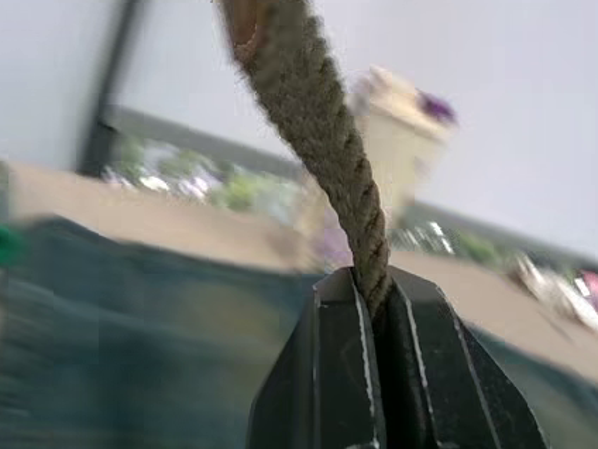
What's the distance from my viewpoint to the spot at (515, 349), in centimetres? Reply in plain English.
In this image, the depth of the spot at (515, 349) is roughly 53.2 cm.
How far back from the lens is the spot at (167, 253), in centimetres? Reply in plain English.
The spot at (167, 253) sits 42.6 cm from the camera.
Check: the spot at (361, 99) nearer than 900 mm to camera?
Yes
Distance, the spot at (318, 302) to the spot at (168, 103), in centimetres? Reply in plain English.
The 3D distance between the spot at (318, 302) and the spot at (168, 103) comes to 66.6 cm.
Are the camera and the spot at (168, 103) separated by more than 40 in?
No
